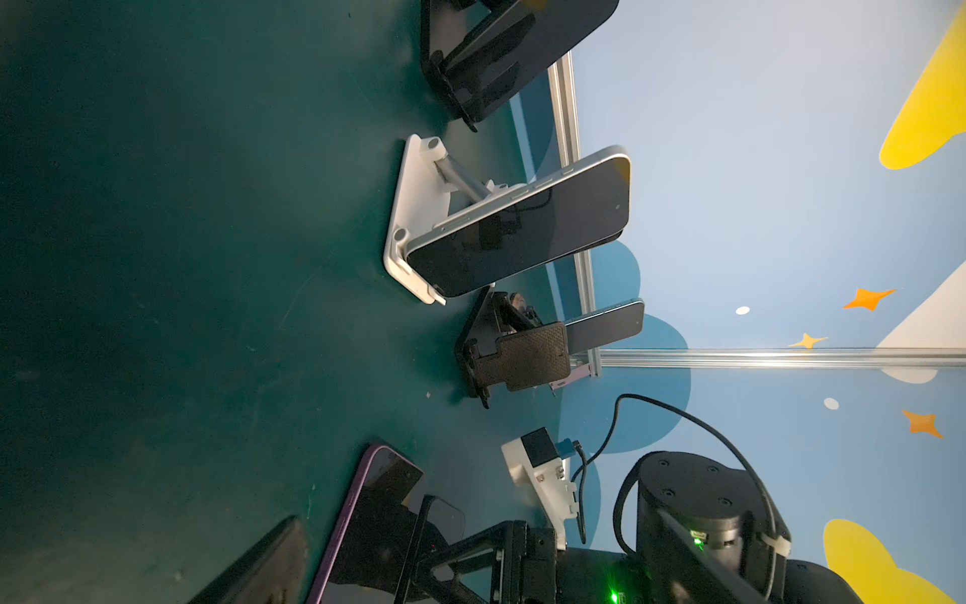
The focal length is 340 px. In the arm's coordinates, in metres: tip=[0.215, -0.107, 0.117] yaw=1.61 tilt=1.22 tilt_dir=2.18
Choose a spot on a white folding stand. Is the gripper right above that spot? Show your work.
White folding stand: pixel (420, 204)
Spot straight below the gripper: (224, 480)
Offset right in the picture: about 0.121 m
Offset up in the picture: about 0.152 m
Picture right, in the arm's axes = (cos(yaw), sin(yaw)) = (cos(1.61), sin(1.61)) = (-0.039, 0.999)
Picture up, in the arm's axes = (-sin(yaw), cos(yaw)) = (-0.999, -0.039)
Move = offset right * picture right + offset up * picture up = 0.121 * (-0.039, 0.999) + 0.152 * (-0.999, -0.039) = (-0.157, 0.115) m
Target = tip + move = (0.215, -0.107) + (-0.157, 0.115) = (0.058, 0.008) m
Length of the move = sqrt((-0.157)^2 + 0.115^2) = 0.195 m
Lined up (within 0.02 m)? 0.195 >= 0.02, so no
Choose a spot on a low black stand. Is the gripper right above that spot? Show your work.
Low black stand: pixel (511, 349)
Spot straight below the gripper: (224, 480)
Offset right in the picture: about 0.213 m
Offset up in the picture: about 0.053 m
Picture right, in the arm's axes = (cos(yaw), sin(yaw)) = (cos(1.61), sin(1.61)) = (-0.039, 0.999)
Picture up, in the arm's axes = (-sin(yaw), cos(yaw)) = (-0.999, -0.039)
Move = offset right * picture right + offset up * picture up = 0.213 * (-0.039, 0.999) + 0.053 * (-0.999, -0.039) = (-0.061, 0.211) m
Target = tip + move = (0.215, -0.107) + (-0.061, 0.211) = (0.154, 0.104) m
Length of the move = sqrt((-0.061)^2 + 0.211^2) = 0.220 m
Lined up (within 0.02 m)? 0.220 >= 0.02, so no
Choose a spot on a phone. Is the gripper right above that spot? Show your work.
Phone: pixel (551, 219)
Spot straight below the gripper: (224, 480)
Offset right in the picture: about 0.122 m
Offset up in the picture: about 0.127 m
Picture right, in the arm's axes = (cos(yaw), sin(yaw)) = (cos(1.61), sin(1.61)) = (-0.039, 0.999)
Picture up, in the arm's axes = (-sin(yaw), cos(yaw)) = (-0.999, -0.039)
Move = offset right * picture right + offset up * picture up = 0.122 * (-0.039, 0.999) + 0.127 * (-0.999, -0.039) = (-0.132, 0.117) m
Target = tip + move = (0.215, -0.107) + (-0.132, 0.117) = (0.083, 0.010) m
Length of the move = sqrt((-0.132)^2 + 0.117^2) = 0.176 m
Lined up (within 0.02 m)? 0.176 >= 0.02, so no
